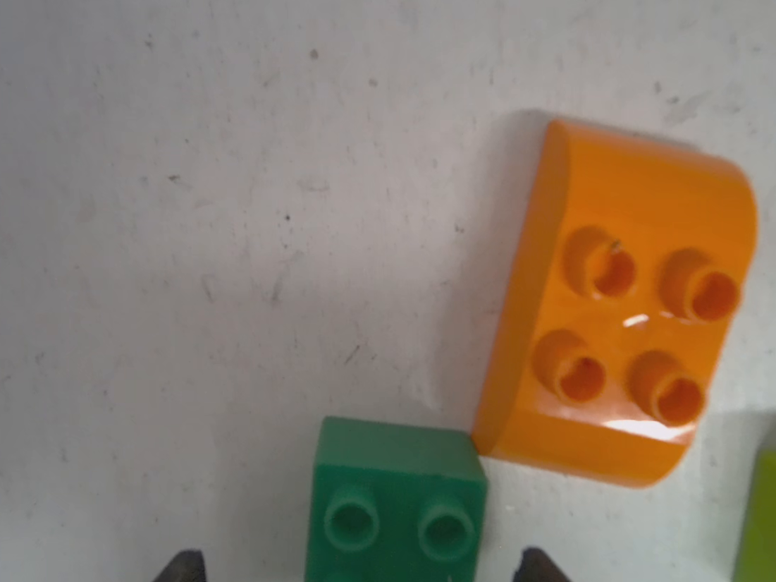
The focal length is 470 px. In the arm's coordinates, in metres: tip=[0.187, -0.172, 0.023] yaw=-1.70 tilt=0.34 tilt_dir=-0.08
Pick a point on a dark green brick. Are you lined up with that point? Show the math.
Dark green brick: pixel (400, 483)
Spot straight below the gripper: (338, 562)
Offset right in the picture ≈ 0.011 m
Offset up in the picture ≈ 0.021 m
Picture right, in the arm's axes = (cos(yaw), sin(yaw)) = (cos(-1.70), sin(-1.70)) = (-0.129, -0.992)
Picture up, in the arm's axes = (-sin(yaw), cos(yaw)) = (0.992, -0.129)
Move = offset right * picture right + offset up * picture up = 0.011 * (-0.129, -0.992) + 0.021 * (0.992, -0.129) = (0.019, -0.014) m
New position = tip + move = (0.187, -0.172) + (0.019, -0.014) = (0.206, -0.186) m
Distance to move = sqrt(0.019^2 + (-0.014)^2) = 0.024 m
Lined up (within 0.02 m)? 0.024 >= 0.02, so no
